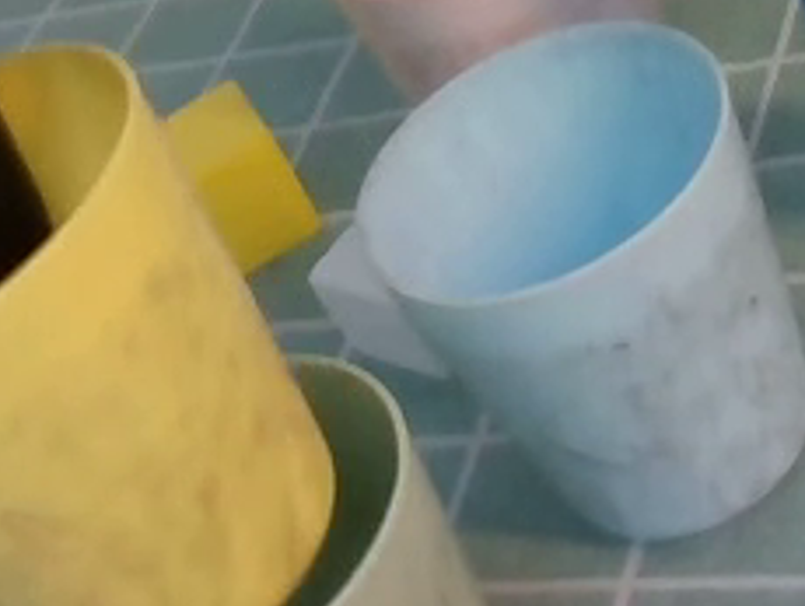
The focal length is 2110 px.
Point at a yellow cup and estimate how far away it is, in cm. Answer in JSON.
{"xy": [89, 457], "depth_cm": 29.2}
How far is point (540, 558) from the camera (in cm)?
41.6
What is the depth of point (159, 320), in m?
0.297
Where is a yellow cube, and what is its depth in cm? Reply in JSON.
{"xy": [239, 169], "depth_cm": 52.0}
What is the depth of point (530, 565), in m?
0.416
